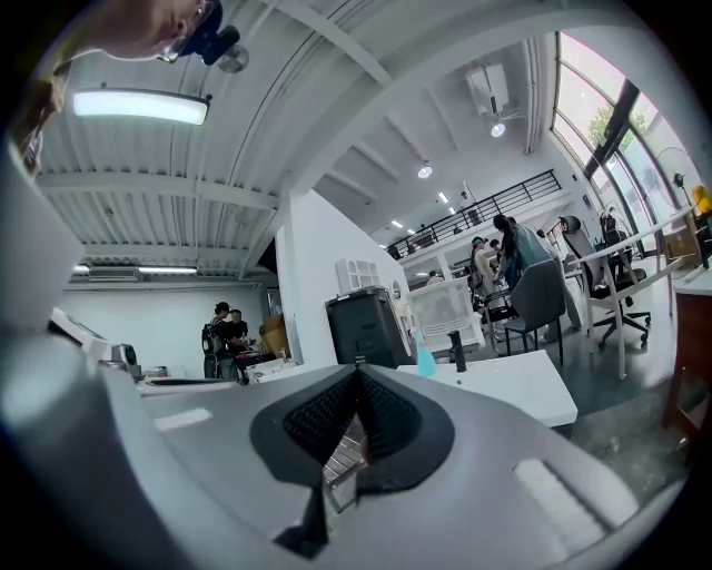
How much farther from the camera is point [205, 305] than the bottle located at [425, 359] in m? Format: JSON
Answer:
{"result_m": 2.39}
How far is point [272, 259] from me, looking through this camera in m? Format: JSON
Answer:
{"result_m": 3.36}
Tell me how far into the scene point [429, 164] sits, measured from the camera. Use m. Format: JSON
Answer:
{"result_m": 5.05}
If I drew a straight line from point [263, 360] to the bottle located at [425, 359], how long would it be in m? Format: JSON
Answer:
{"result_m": 2.19}
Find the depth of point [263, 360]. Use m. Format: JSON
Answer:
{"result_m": 1.99}
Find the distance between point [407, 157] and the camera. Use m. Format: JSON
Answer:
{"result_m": 4.94}
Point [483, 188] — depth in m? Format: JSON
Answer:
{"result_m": 4.38}
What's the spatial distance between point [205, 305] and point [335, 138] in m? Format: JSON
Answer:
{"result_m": 4.23}
